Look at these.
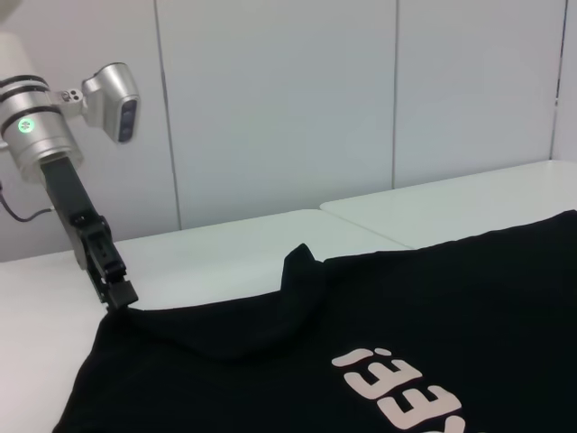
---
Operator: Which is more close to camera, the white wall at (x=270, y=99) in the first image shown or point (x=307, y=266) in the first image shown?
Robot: point (x=307, y=266) in the first image shown
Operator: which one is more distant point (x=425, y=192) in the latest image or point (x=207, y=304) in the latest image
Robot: point (x=425, y=192) in the latest image
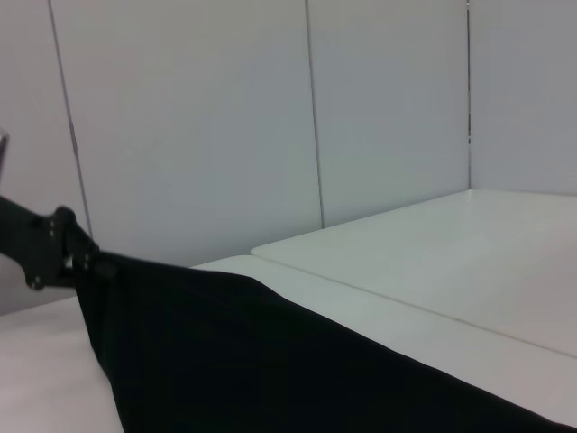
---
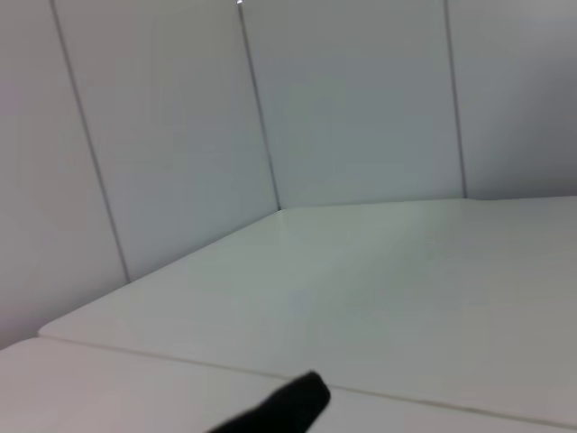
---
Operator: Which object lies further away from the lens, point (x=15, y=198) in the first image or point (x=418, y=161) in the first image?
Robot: point (x=418, y=161) in the first image
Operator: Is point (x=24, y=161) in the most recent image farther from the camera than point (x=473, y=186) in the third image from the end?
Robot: no
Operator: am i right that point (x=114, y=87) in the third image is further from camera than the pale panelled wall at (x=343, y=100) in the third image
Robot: no
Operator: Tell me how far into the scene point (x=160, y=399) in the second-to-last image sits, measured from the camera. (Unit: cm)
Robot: 41.6 centimetres
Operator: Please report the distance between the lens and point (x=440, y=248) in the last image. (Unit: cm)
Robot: 74.0 centimetres
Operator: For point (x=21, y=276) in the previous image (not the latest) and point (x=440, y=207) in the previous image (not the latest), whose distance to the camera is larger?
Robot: point (x=440, y=207) in the previous image (not the latest)
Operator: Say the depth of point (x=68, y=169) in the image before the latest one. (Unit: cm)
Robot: 77.7 centimetres
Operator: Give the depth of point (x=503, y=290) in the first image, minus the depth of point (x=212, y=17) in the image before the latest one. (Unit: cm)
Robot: -29.2 centimetres
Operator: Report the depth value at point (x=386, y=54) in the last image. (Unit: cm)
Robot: 99.4 centimetres
